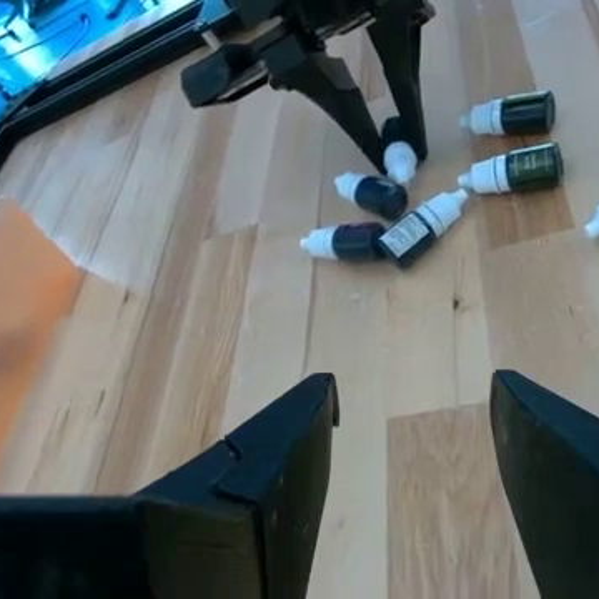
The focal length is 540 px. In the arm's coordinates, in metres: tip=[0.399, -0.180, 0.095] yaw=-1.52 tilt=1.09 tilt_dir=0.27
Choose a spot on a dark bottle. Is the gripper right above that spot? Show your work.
Dark bottle: pixel (375, 193)
Going straight down, the gripper lands at: (512, 536)
Gap right in the picture ≈ -0.036 m
Gap up in the picture ≈ 0.169 m
Picture right, in the arm's axes = (cos(yaw), sin(yaw)) = (cos(-1.52), sin(-1.52)) = (0.051, -0.999)
Picture up, in the arm's axes = (-sin(yaw), cos(yaw)) = (0.999, 0.051)
Move = gap right × picture right + gap up × picture up = -0.036 × (0.051, -0.999) + 0.169 × (0.999, 0.051) = (0.167, 0.045) m
New position = tip + move = (0.399, -0.180) + (0.167, 0.045) = (0.566, -0.135) m
Length of the move = √(0.167² + 0.045²) = 0.173 m
Lined up (within 0.02 m)? 0.173 ≥ 0.02, so no
